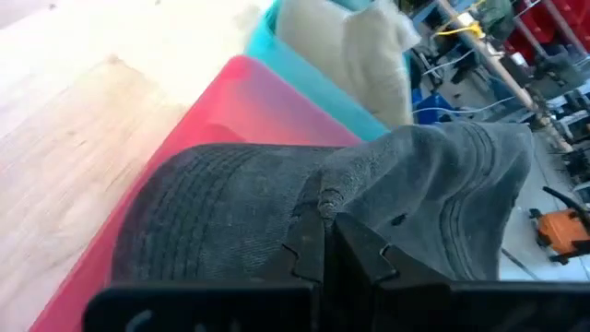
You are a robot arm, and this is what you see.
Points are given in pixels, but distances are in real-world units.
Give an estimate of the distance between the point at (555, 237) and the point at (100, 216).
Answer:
~373.1 centimetres
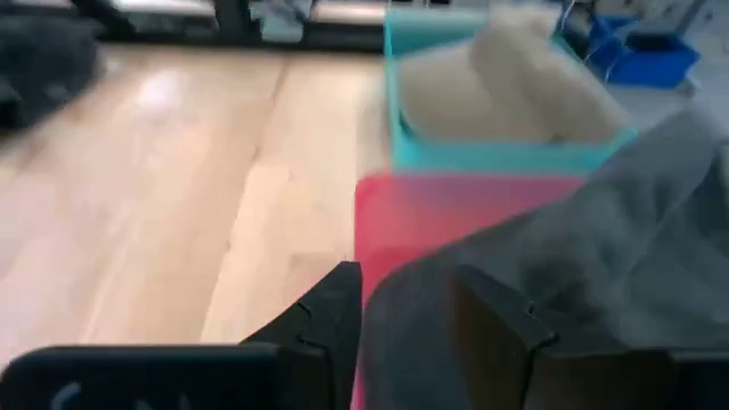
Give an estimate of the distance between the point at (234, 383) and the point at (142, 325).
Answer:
~23.4 centimetres
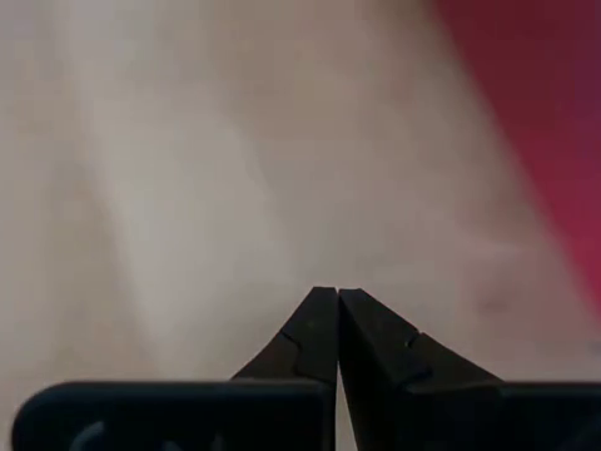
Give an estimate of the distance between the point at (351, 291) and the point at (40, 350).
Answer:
~8.8 centimetres
